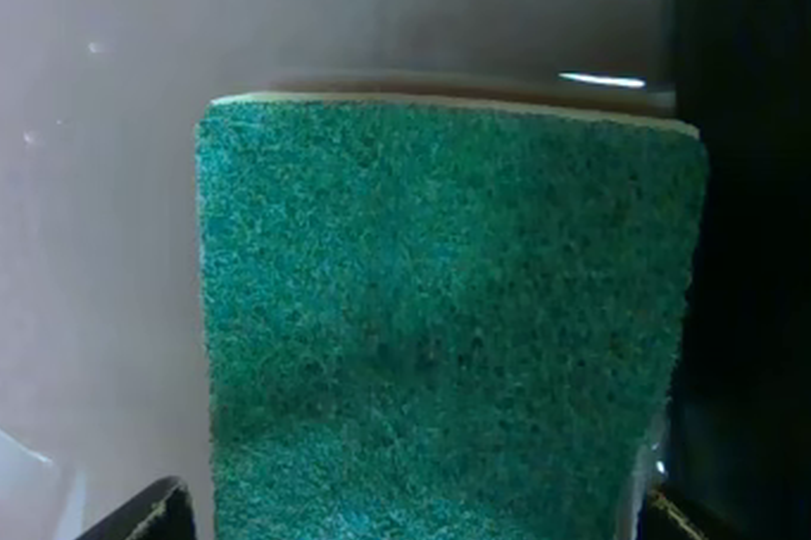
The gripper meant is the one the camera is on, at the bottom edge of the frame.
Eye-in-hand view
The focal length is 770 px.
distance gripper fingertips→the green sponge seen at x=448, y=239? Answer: 1.5 inches
